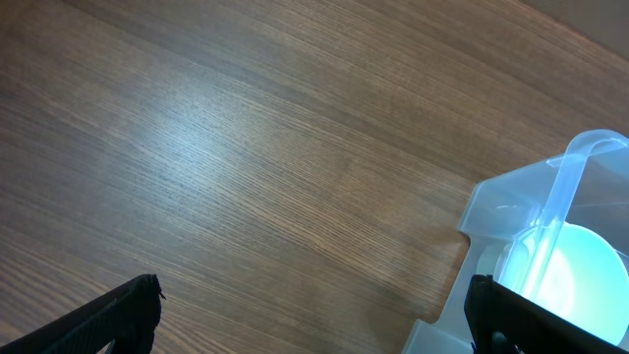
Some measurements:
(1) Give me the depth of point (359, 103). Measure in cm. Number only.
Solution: 34.8
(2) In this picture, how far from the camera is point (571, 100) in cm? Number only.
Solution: 37.7
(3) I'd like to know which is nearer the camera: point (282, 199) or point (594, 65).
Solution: point (282, 199)
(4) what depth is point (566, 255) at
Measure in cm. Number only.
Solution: 31.1
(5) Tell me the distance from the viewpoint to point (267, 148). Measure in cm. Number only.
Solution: 33.0
